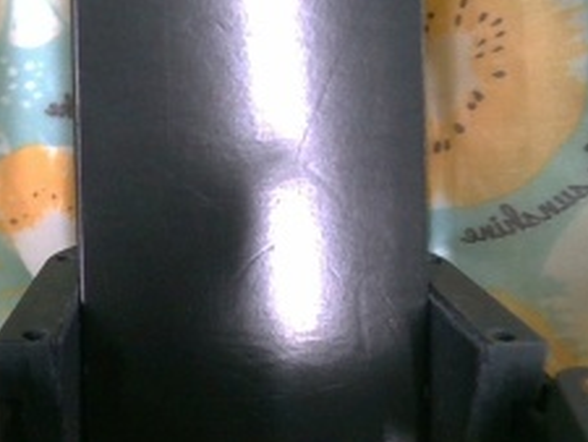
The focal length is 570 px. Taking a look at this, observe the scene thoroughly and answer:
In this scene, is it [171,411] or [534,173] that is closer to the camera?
[171,411]

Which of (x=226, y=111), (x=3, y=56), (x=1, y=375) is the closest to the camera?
(x=1, y=375)

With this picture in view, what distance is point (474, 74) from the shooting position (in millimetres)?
110

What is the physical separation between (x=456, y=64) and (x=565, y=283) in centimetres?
4.1

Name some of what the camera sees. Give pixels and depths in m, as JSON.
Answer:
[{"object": "black box", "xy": [249, 215], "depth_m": 0.085}]

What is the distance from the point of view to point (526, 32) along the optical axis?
0.104 metres

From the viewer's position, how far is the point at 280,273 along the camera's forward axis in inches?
3.35

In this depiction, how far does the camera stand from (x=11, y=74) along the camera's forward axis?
0.384 feet

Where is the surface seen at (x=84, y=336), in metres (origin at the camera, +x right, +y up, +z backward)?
(-0.031, -0.017, -0.080)

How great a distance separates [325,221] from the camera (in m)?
0.087

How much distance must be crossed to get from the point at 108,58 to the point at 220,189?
2.7 centimetres

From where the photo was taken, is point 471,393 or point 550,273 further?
point 550,273

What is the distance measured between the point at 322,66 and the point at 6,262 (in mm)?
73

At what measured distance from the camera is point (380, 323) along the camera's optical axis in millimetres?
87

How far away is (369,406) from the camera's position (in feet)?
0.280

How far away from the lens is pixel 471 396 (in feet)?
0.252

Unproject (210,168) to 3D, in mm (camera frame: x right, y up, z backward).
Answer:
(-13, 8, -85)

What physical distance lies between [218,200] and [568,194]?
58 mm
